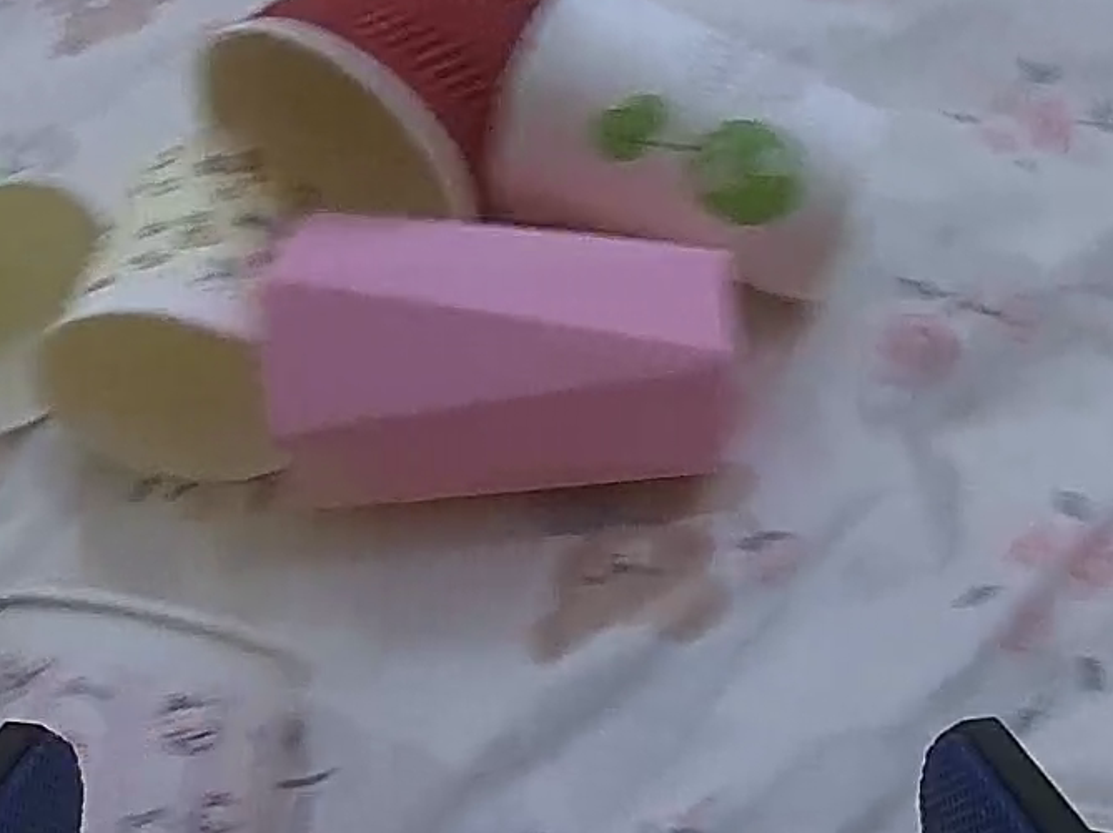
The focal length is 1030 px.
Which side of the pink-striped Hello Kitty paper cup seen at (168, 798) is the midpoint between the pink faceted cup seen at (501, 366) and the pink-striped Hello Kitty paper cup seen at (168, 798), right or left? Right.
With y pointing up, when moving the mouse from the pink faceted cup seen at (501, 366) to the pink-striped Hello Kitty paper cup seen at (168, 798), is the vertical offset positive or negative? Negative.
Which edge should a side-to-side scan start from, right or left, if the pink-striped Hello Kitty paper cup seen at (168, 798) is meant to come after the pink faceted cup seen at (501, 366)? Right.
